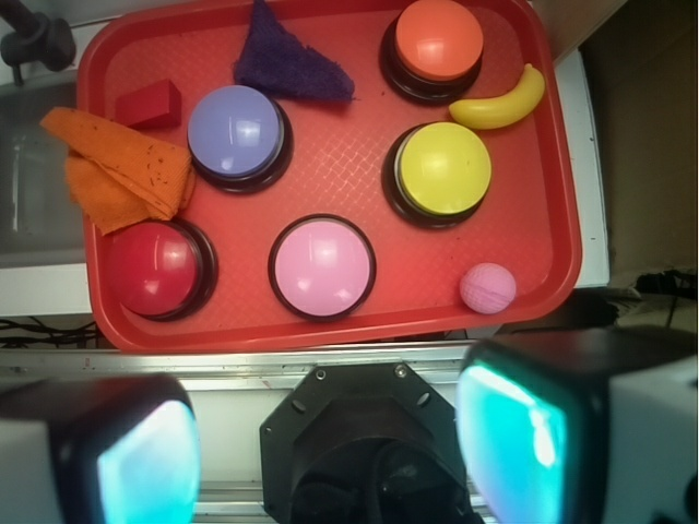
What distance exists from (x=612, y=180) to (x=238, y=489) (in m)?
0.429

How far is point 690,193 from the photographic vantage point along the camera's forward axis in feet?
0.785

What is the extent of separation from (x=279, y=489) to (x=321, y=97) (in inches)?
12.09

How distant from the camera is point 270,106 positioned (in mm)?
281

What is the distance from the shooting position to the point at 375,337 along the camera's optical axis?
296 mm

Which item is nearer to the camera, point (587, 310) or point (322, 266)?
point (322, 266)

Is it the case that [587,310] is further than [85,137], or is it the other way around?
[587,310]

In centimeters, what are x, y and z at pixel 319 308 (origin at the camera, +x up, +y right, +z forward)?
(-3.1, -1.0, 27.6)

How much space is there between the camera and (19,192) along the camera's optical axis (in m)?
0.315

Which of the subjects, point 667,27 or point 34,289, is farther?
point 34,289

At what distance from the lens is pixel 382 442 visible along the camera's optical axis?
0.202 metres

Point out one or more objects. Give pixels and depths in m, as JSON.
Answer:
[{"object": "red tray", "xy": [327, 322], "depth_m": 0.301}]

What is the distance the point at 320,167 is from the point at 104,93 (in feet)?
0.691

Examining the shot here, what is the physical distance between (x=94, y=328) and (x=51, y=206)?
11.9 centimetres

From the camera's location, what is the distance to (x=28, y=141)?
1.039 ft

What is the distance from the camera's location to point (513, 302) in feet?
1.010

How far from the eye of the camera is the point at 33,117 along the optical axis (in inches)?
12.49

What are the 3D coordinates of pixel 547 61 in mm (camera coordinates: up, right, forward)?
(183, 192, 302)
